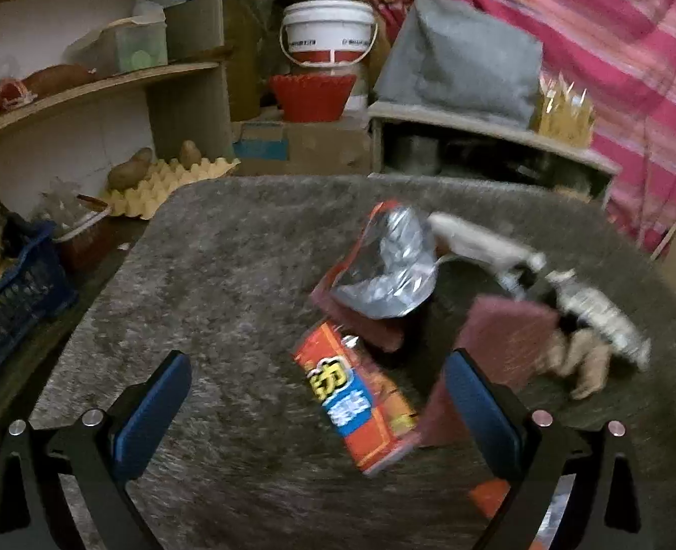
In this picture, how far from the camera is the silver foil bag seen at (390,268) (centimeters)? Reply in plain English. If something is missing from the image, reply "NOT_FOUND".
14.0 centimeters, roughly.

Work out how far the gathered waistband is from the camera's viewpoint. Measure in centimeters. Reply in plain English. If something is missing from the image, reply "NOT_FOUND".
NOT_FOUND

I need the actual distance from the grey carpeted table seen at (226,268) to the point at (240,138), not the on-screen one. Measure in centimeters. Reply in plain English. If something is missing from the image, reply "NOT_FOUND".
Just about 57.1 centimeters.

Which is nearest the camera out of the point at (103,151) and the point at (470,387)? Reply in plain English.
The point at (470,387) is closest.

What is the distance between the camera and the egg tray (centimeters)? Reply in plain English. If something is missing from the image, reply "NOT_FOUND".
Around 60.8 centimeters.

